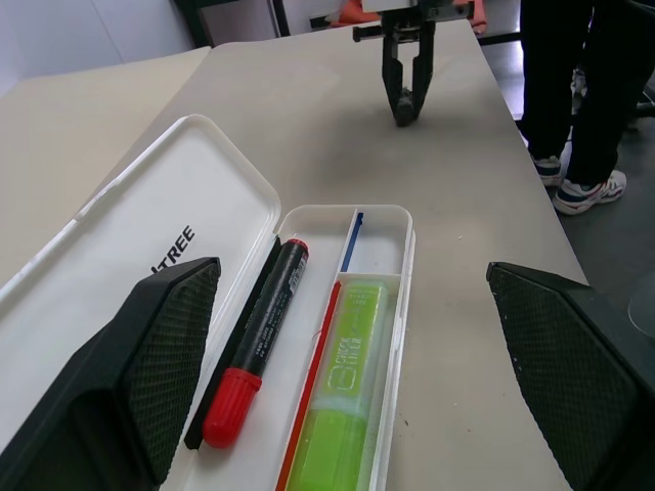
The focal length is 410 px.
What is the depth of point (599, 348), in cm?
6.2
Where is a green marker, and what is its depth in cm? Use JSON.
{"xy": [331, 444], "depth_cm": 16.7}
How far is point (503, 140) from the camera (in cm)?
32.4
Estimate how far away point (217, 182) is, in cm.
24.7
